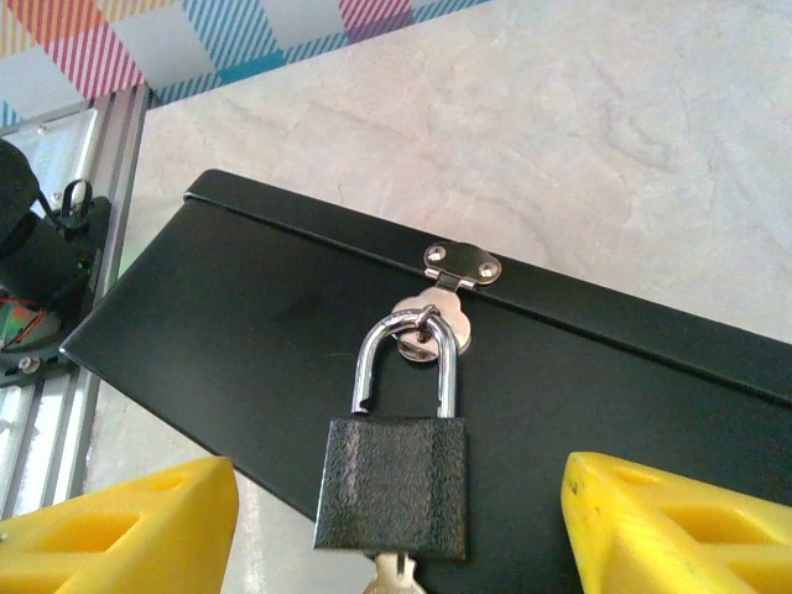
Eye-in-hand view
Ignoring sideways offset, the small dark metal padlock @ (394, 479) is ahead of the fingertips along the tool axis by 7 mm.
